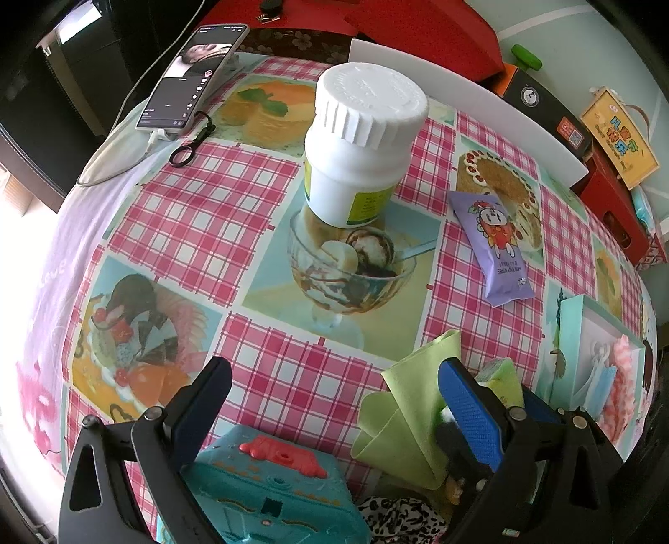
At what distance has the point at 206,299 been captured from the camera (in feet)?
0.501

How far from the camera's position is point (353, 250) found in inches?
6.86

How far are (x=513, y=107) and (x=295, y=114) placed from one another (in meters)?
0.288

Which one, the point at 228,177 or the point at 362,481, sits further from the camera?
the point at 228,177

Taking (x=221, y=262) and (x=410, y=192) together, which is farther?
(x=410, y=192)

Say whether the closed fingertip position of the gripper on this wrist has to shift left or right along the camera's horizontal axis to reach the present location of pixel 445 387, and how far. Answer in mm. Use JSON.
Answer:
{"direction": "right", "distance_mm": 50}

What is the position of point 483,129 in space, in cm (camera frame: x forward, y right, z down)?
(22.3, 17.9, -18.9)

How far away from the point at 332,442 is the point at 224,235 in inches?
6.05

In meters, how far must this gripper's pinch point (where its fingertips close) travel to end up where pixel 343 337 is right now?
0.027

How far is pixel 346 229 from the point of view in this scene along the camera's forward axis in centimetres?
17.8

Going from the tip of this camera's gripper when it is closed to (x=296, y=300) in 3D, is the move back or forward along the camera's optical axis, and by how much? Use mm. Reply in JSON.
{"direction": "forward", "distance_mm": 30}

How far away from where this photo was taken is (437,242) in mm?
182

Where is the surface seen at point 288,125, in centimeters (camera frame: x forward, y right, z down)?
(19.5, -4.0, -14.5)

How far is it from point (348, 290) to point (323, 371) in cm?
5.4

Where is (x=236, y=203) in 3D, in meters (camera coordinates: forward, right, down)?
(0.171, -0.071, -0.062)

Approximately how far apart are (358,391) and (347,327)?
4.1 cm

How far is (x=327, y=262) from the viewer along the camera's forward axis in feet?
0.557

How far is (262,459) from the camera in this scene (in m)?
0.089

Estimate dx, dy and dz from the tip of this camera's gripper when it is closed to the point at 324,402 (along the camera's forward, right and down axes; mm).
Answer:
(14, -5, 34)

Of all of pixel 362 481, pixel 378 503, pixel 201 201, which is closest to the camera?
pixel 378 503

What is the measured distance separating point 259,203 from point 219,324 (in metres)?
0.090

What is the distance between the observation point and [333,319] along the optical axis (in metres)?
0.159

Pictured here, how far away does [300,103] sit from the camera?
0.202 meters

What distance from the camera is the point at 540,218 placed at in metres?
0.204

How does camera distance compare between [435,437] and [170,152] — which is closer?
[435,437]

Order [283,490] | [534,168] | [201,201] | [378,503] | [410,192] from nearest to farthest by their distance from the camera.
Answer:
[283,490] → [378,503] → [201,201] → [410,192] → [534,168]

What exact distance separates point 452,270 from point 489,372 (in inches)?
3.11
